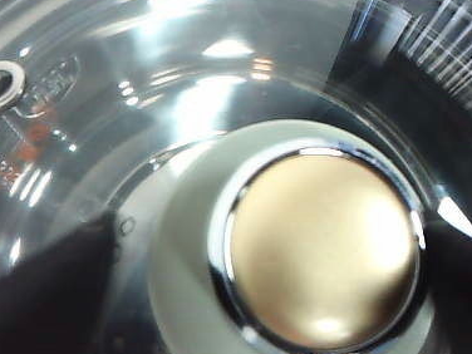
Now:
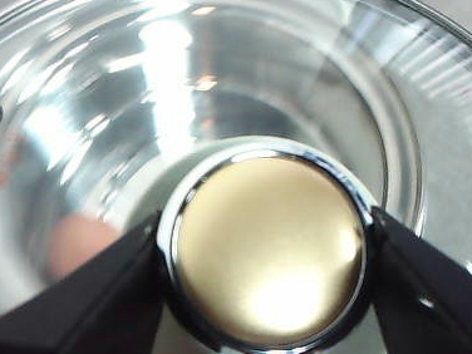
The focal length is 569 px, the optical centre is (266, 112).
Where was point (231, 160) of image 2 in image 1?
moved
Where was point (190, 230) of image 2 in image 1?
moved
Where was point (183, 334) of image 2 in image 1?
moved
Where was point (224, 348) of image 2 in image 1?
moved
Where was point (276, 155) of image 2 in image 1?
moved
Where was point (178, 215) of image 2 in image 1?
moved
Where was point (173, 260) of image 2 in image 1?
moved
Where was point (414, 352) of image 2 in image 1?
on the gripper
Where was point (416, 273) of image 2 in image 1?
on the gripper
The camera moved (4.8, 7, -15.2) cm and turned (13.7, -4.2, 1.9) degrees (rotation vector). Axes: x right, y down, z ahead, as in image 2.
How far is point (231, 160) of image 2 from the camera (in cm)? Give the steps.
Match in image 1: it moved, so can't triangulate
Depth by eye ≈ 11.5 cm
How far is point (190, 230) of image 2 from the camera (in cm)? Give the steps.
Match in image 1: it moved, so can't triangulate
Depth by eye ≈ 10.9 cm
